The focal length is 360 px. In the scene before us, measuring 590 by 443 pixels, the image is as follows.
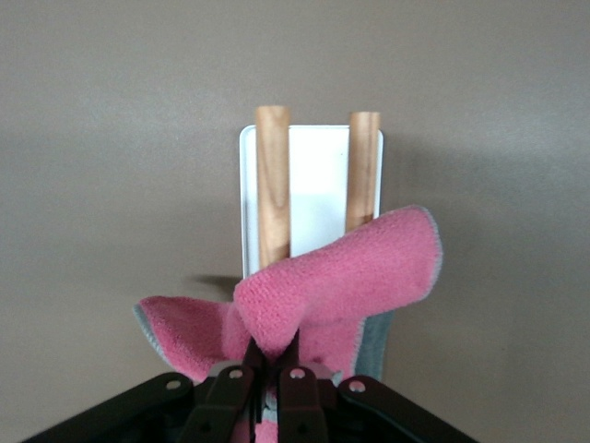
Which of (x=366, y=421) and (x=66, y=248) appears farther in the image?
(x=66, y=248)

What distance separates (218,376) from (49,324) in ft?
0.91

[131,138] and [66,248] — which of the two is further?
[66,248]

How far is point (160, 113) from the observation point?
10.61 inches

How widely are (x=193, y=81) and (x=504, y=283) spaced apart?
0.29 m

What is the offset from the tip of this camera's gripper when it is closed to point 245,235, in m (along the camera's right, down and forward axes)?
(-0.031, -0.054, 0.122)

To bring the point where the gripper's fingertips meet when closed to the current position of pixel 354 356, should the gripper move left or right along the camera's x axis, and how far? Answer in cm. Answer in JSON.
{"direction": "right", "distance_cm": 3.8}

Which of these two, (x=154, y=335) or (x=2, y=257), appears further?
(x=2, y=257)

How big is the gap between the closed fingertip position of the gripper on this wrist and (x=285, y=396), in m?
0.06

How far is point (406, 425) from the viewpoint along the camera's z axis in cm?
9.2

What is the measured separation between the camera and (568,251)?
0.28 m

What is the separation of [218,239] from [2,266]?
189 millimetres

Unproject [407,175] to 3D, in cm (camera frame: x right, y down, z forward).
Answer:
(8.4, -3.8, 27.2)

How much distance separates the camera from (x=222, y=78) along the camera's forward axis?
262 mm

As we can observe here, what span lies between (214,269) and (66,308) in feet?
0.45

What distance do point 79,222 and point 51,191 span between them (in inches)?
1.29

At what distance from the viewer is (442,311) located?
295mm

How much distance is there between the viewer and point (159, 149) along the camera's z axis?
0.28 meters

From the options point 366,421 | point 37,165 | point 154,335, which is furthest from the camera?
point 37,165

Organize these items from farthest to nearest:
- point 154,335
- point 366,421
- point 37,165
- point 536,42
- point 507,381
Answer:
point 507,381, point 37,165, point 536,42, point 154,335, point 366,421

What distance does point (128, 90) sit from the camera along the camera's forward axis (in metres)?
0.27

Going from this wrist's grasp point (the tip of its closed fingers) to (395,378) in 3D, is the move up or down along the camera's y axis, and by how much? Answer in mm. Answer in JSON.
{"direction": "down", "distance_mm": 71}

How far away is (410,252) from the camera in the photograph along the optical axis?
15.7 centimetres

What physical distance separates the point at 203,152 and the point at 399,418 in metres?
0.23

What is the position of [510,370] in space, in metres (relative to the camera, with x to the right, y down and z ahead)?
(0.182, 0.124, 0.303)

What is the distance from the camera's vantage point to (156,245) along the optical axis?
11.50 inches

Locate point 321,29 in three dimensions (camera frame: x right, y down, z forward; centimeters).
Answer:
(1.7, -13.9, 25.3)
